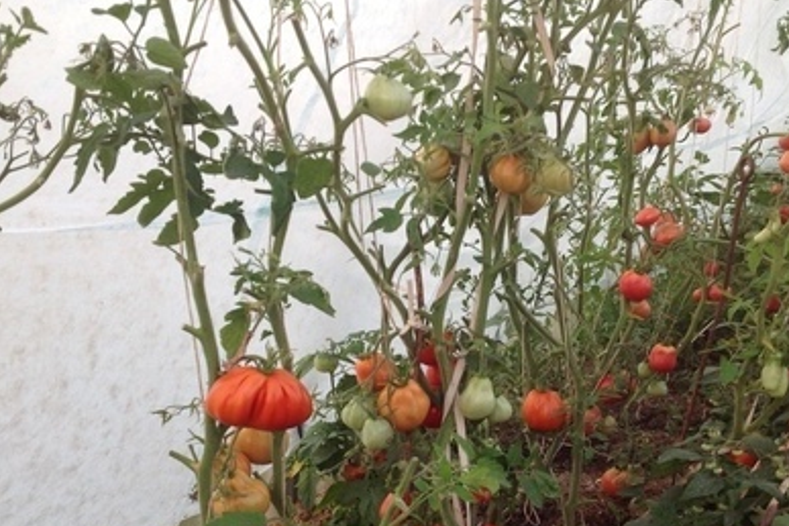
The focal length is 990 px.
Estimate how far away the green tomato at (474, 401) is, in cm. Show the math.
Edges: (476, 375), (476, 421)
True size ≈ 6.3 cm
Size in pixels = 421 − 375 = 46 px
Distance = focal length × true size ÷ size in pixels = 990 × 6.3 ÷ 46 = 135.6 cm
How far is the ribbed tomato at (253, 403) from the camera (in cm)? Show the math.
Edges: (205, 398), (313, 409)
True size ≈ 11.9 cm
Size in pixels = √((313 − 205)² + (409 − 398)²) = 109 px
Distance = focal length × true size ÷ size in pixels = 990 × 11.9 ÷ 109 = 108.1 cm
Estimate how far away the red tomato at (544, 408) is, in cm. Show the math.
Edges: (520, 411), (568, 411)
True size ≈ 8.2 cm
Size in pixels = 568 − 520 = 48 px
Distance = focal length × true size ÷ size in pixels = 990 × 8.2 ÷ 48 = 169.1 cm
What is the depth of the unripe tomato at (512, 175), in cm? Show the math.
Edges: (488, 174), (532, 175)
True size ≈ 5.9 cm
Size in pixels = √((532 − 488)² + (175 − 174)²) = 44 px
Distance = focal length × true size ÷ size in pixels = 990 × 5.9 ÷ 44 = 132.8 cm
